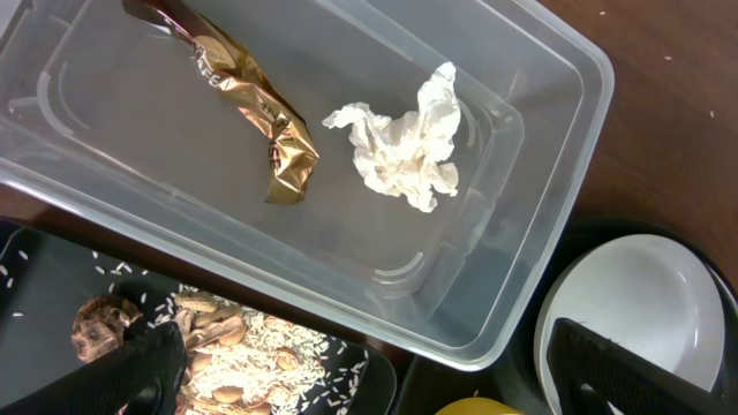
How far would I have to move to get from the spot at pixel (336, 104) to the spot at pixel (710, 131) in a straight line (m)? A rough figure will do.
approx. 0.36 m
How far would I have to move to get from the spot at pixel (226, 38) to the spot at pixel (266, 114) in a straight line (m)? A rough figure will do.
approx. 0.05 m
How far would I have to move to get from the spot at pixel (407, 118) to the spot at pixel (465, 98) in a straight line (m)? A rough figure will do.
approx. 0.08 m
Is the camera more than 0.1 m away from the spot at pixel (226, 38)? Answer yes or no.
yes
Which sits closer to the camera, the spot at pixel (400, 376) or the spot at pixel (710, 131), in this frame?
the spot at pixel (400, 376)
How far back from the lens is the spot at pixel (407, 118) (m)? A rough figure will do.
approx. 0.24 m
Estimate depth: the spot at pixel (336, 104). In m, please. A rough figure will do.
approx. 0.27 m
